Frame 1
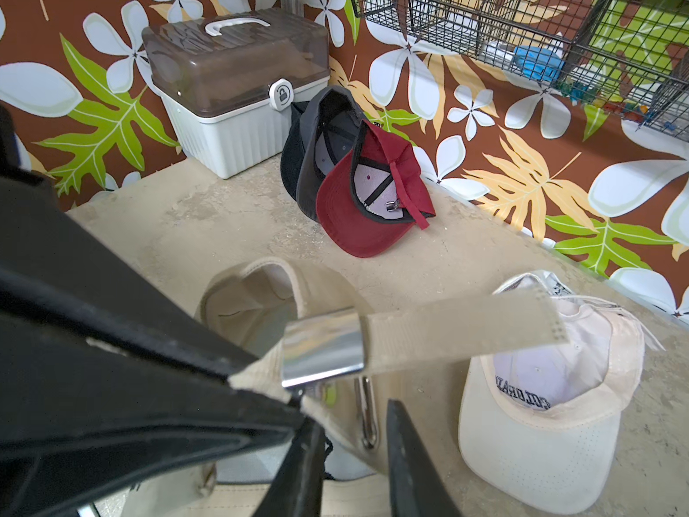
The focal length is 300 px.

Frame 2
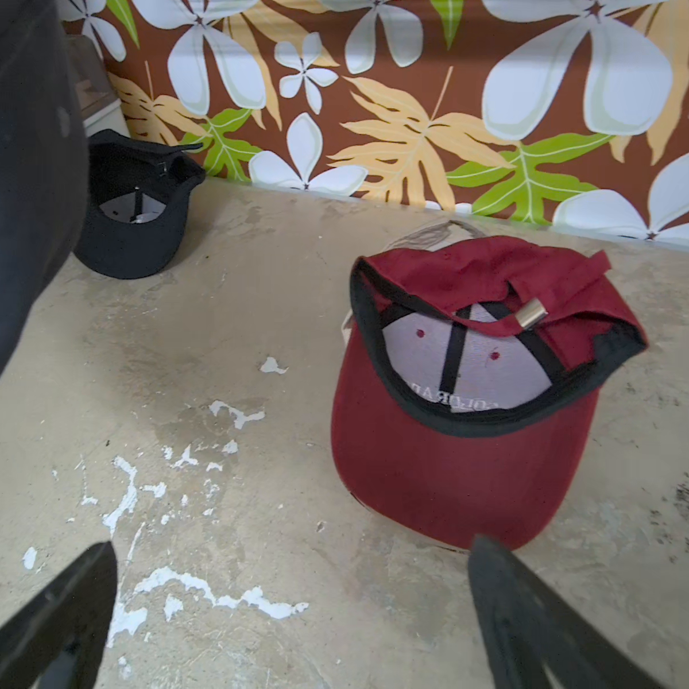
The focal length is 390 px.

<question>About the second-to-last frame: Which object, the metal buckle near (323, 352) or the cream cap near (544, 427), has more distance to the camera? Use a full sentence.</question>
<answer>Of the metal buckle near (323, 352) and the cream cap near (544, 427), the more distant from the viewpoint is the cream cap.</answer>
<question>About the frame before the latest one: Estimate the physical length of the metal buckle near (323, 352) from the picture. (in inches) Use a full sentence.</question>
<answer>The object referred to as the metal buckle near (323, 352) is roughly 0.8 inches long.</answer>
